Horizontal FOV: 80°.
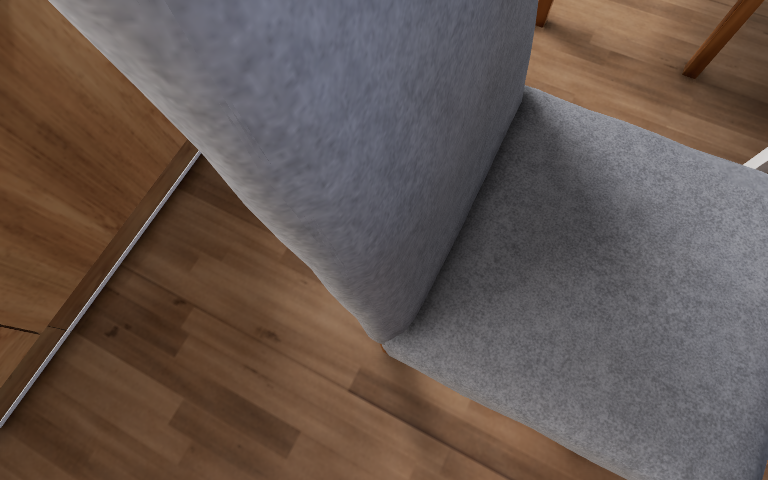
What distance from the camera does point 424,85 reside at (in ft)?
0.965

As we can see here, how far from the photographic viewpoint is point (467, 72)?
1.188ft

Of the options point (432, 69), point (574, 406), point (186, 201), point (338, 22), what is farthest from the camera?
point (186, 201)

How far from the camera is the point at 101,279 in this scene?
1060 mm

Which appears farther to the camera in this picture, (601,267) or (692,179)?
(692,179)

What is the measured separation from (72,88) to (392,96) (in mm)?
711

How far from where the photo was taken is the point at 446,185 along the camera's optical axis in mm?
432

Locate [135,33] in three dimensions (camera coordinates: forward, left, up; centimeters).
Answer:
(13.7, 7.5, 6.2)

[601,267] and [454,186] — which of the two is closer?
[454,186]

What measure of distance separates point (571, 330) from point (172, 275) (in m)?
0.902

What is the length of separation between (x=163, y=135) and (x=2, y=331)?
0.461m

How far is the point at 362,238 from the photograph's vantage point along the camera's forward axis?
1.002 ft

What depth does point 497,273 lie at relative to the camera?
0.561m

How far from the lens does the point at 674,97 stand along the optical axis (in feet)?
3.886

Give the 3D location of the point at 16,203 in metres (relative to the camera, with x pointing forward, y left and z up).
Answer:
(0.728, 0.588, 0.058)

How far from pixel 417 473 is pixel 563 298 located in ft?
1.825

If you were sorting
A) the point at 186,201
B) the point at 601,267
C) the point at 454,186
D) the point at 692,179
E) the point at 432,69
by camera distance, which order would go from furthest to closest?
the point at 186,201 → the point at 692,179 → the point at 601,267 → the point at 454,186 → the point at 432,69

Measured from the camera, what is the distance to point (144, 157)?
0.933 meters

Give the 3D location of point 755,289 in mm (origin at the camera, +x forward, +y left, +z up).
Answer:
(540, -441, -59)

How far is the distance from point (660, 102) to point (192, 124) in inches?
51.83

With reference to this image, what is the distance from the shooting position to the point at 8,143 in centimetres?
67.8

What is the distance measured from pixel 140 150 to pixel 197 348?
0.439 meters

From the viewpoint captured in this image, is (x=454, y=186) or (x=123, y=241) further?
(x=123, y=241)
